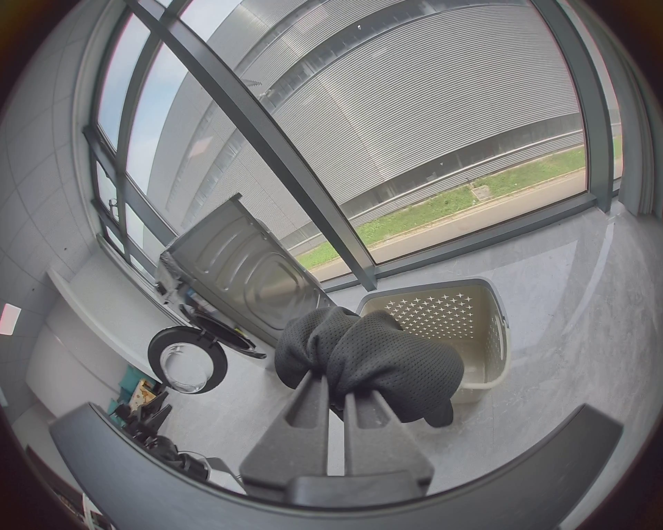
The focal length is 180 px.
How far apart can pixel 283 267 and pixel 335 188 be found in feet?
1.487

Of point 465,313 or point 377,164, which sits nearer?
point 465,313

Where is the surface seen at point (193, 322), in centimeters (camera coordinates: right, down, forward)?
(-72.4, 30.4, 76.9)

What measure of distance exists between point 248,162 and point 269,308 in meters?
0.738

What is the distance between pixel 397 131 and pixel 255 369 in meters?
1.636

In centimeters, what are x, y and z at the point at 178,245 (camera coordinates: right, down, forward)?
(-45.6, -5.8, 43.0)

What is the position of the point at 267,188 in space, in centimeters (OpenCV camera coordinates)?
(-34.7, -41.0, 89.0)

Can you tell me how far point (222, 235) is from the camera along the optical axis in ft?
1.859

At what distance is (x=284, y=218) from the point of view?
1.011 meters

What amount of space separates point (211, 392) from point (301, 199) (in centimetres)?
177.5

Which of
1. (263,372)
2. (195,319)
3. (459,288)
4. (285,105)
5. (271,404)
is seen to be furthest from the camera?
(263,372)

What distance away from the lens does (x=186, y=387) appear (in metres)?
0.730

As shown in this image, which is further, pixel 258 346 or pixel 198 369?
pixel 198 369

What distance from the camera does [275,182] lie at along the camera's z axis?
0.855 m

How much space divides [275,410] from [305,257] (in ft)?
3.135

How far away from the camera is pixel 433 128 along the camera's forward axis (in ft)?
1.789

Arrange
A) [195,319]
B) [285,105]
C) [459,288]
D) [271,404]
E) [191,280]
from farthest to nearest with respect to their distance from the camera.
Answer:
[271,404], [195,319], [285,105], [191,280], [459,288]

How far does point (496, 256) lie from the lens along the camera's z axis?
684 millimetres

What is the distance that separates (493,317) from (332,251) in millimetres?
890

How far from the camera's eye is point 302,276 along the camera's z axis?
846 millimetres

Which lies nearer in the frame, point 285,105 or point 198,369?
point 285,105

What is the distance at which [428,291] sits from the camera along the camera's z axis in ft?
1.444

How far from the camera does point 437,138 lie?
1.869ft
